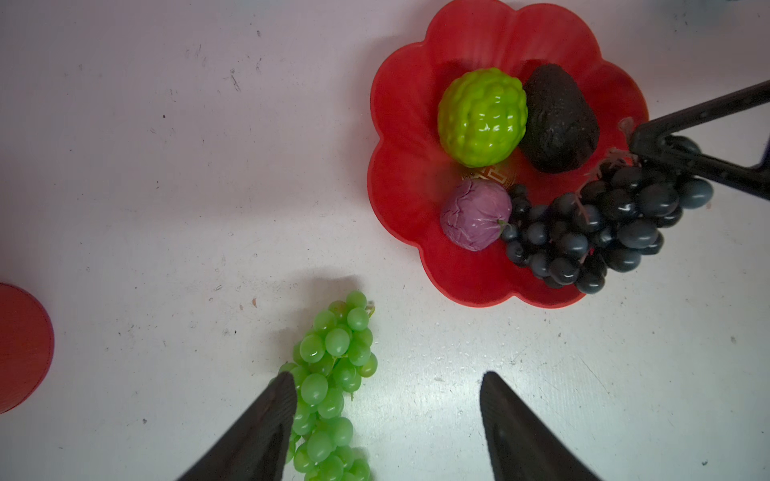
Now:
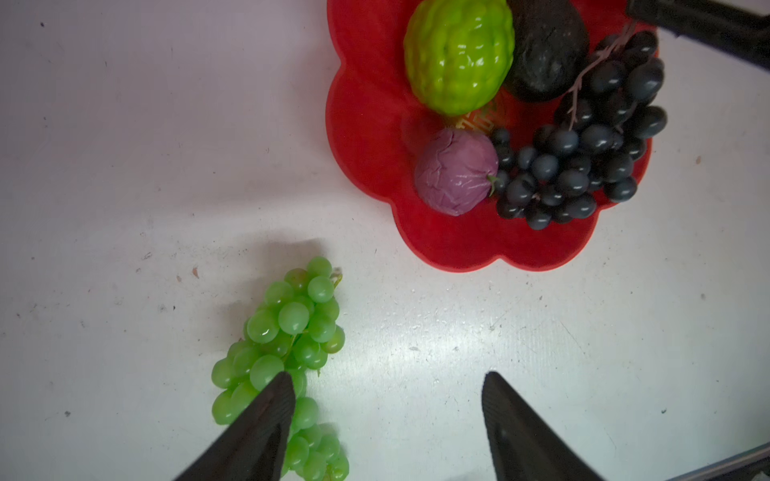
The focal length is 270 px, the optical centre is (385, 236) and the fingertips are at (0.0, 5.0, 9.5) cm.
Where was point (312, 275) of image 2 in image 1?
[351, 306]
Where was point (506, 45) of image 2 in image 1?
[519, 119]
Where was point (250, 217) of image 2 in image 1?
[301, 257]
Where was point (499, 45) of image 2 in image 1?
[513, 118]
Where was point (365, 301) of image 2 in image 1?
[394, 332]
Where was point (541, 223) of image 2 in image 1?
[546, 271]
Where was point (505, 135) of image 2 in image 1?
[523, 191]
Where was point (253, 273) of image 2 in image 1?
[300, 304]
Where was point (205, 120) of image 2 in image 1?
[269, 179]
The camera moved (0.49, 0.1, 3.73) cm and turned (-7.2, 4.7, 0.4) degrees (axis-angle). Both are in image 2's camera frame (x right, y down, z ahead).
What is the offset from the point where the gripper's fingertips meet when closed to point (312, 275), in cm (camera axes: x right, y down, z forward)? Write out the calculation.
Match in image 1: (351, 306)
Lens distortion: small
Without the rotation = (351, 306) rotated by (7.2, -4.7, -0.4) degrees = (330, 272)
Shift in x = 330 - 312 = 18 px
Pixels from centre = 330 - 385 = -55 px
Depth = (focal length * move right - pixels from centre * move ahead) / shift = (270 * 0.49 - (-55) * 3.73) / 18 = (132.3 - (-205.15)) / 18 = 337.45 / 18 = 18.7 cm
Right of the camera: about -5.0 cm
Down from the camera: about 2.5 cm
Offset = (right, down, depth) - fingertips = (-5.0, 2.5, 18.7) - (0.0, 5.0, 9.5) = (-5.0, -2.5, 9.2) cm
Would the fingertips close on that exact spot? no
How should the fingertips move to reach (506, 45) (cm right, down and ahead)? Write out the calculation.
Match in image 1: (519, 119)
Lens distortion: small
Without the rotation = (519, 119) rotated by (7.2, -4.7, -0.4) degrees = (499, 81)
Shift in y = 81 - 45 = 36 px
Pixels from centre = 81 - 236 = -155 px
Depth = (focal length * move down - pixels from centre * move ahead) / shift = (270 * 0.1 - (-155) * 3.73) / 36 = (27 - (-578.15)) / 36 = 605.15 / 36 = 16.8 cm
Right of the camera: about 7.6 cm
Down from the camera: about -11.2 cm
Offset = (right, down, depth) - fingertips = (7.6, -11.2, 16.8) - (0.0, 5.0, 9.5) = (7.6, -16.2, 7.3) cm
Would the fingertips close on that exact spot? no
